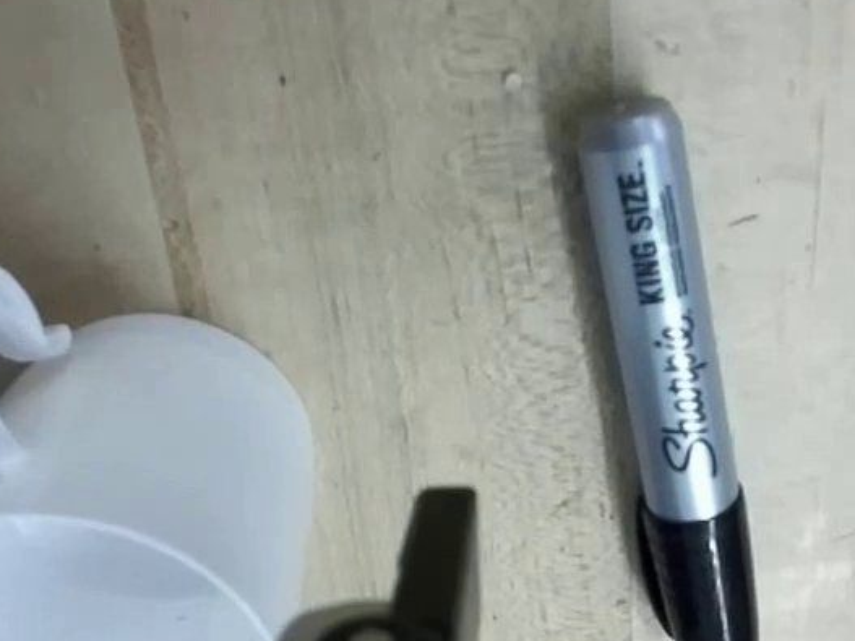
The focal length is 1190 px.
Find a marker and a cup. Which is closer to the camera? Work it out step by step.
Marker: pixel (674, 344), depth ≈ 24.2 cm
Cup: pixel (182, 422), depth ≈ 21.2 cm
Comparison: 21.2 < 24.2
Closer: cup
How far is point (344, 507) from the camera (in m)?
0.276
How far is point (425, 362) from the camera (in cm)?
26.1
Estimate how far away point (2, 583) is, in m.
0.188
